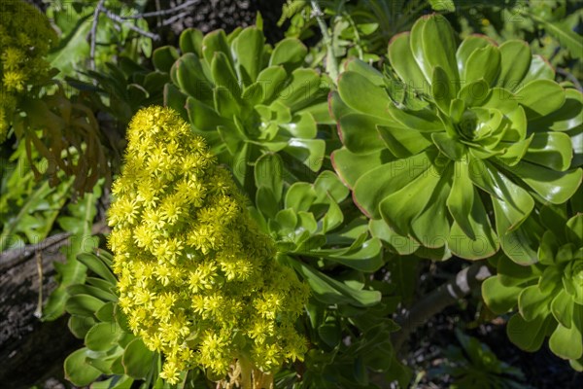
Input: ok so the flowering tree aeonium at (198, 261) and the green succulent rosette at (249, 96), which one is further away from the camera in this shot
Output: The green succulent rosette
Input: Ignore everything else; how wide is the thick plant stem at (439, 300)?
Output: 0.022 metres
Input: I need the width of the fleshy green leaf at (137, 359).
Output: 0.026 metres
Input: Which has more distance from the camera: the fleshy green leaf at (137, 359) or the thick plant stem at (439, 300)?
Output: The thick plant stem
Input: is the green succulent rosette at (249, 96) thinner than 0.3 metres across
Reply YES or NO.
Output: YES
Input: From the image, estimate how long the flowering tree aeonium at (198, 261) really is.
Output: 0.210 metres
Input: open gripper how much for the flowering tree aeonium at (198, 261)?
Output: 0.113 metres
